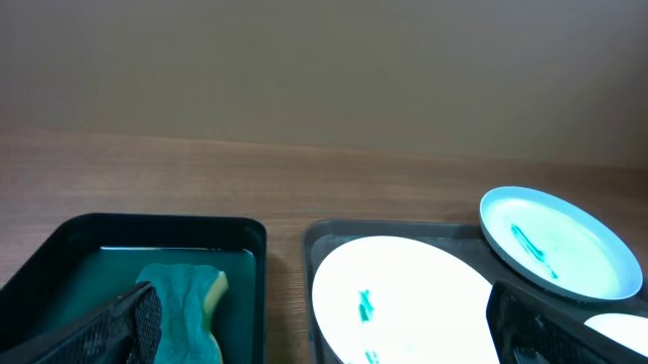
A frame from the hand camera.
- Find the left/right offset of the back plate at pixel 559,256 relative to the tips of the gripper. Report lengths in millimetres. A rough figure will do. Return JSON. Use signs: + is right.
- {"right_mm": 292}
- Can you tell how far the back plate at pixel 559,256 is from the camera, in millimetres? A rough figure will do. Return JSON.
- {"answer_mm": 404}
